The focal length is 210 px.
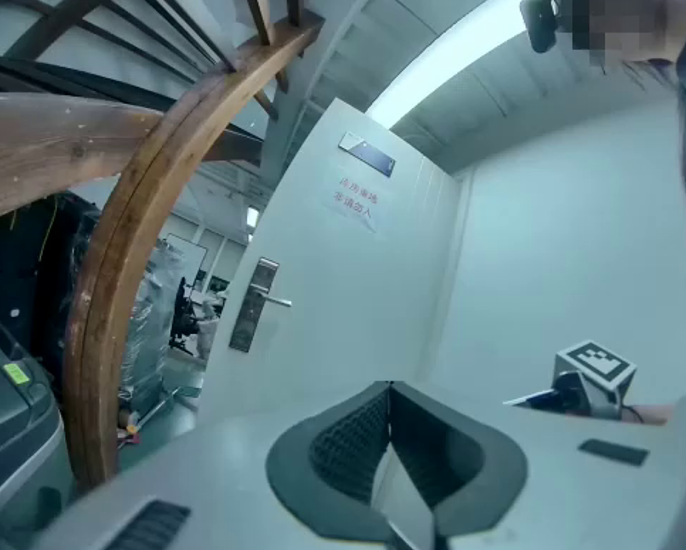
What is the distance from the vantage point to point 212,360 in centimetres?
72.7

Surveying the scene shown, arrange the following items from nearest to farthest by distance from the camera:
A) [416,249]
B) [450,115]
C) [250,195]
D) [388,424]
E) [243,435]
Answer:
[388,424] < [243,435] < [416,249] < [450,115] < [250,195]

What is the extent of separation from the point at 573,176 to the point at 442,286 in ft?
2.754

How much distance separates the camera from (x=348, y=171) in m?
0.939

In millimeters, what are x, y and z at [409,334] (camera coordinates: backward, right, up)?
(-981, 317, -293)

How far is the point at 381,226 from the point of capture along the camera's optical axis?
3.192ft

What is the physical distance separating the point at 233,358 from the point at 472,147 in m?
1.827

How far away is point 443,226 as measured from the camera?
3.601 ft

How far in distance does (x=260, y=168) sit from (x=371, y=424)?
304.1 centimetres

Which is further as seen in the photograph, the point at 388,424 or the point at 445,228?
the point at 445,228

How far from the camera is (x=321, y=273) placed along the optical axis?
2.872 ft

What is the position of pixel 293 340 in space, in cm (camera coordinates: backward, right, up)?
(-82.3, -19.6, -25.1)

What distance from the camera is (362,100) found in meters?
1.464

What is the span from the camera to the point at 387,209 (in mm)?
988

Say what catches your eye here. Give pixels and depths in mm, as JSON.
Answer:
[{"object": "lock plate", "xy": [259, 306], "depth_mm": 792}]

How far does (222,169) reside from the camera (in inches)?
126.63

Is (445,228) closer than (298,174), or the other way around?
(298,174)

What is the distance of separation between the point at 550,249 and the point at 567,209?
0.654 ft
